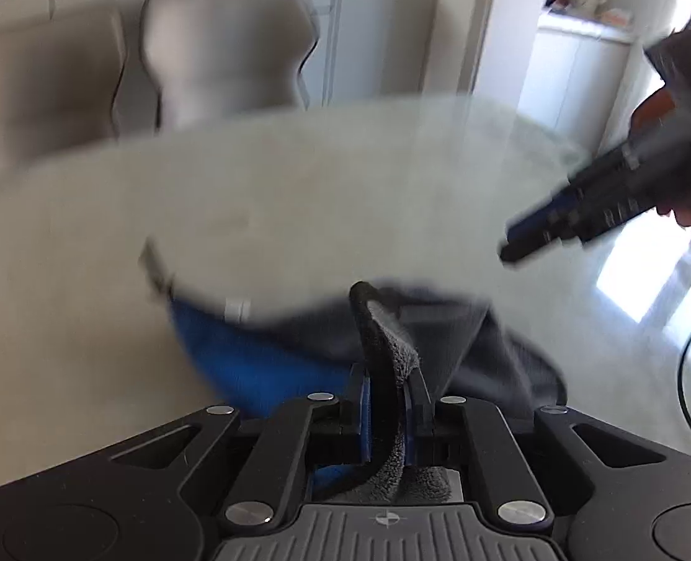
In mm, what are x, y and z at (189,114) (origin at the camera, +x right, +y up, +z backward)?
(-407, 421, -1092)

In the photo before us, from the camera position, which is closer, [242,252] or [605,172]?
[605,172]

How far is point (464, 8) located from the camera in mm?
1315

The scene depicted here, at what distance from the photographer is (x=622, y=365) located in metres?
0.318

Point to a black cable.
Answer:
(680, 377)

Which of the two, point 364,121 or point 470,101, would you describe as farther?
point 470,101

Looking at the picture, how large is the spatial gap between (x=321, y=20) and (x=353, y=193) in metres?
1.111

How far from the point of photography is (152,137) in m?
0.550

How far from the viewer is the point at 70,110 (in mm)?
917

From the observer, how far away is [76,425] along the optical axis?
253 millimetres

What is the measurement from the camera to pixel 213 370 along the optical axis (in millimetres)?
279

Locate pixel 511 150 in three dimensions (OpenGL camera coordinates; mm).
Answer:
(229, 182, -601)

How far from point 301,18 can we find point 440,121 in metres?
0.674

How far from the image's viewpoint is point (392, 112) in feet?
2.155

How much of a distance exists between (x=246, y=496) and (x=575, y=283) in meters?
0.398

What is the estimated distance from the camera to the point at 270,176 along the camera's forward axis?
48.7 cm

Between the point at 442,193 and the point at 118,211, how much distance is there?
0.343 meters

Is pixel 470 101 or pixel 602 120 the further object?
pixel 602 120
